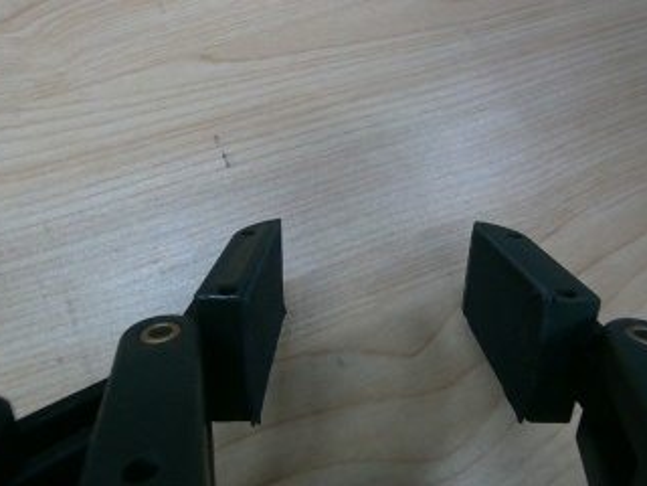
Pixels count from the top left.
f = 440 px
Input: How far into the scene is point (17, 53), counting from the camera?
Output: 137 millimetres
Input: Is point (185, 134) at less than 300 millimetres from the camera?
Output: yes
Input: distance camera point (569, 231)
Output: 126 millimetres
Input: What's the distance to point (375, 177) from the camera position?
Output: 129 millimetres
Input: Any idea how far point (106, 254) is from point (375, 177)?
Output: 77 millimetres
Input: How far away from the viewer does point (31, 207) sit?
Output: 120 millimetres
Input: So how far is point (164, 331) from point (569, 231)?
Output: 113 millimetres
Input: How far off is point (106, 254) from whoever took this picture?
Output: 116 millimetres
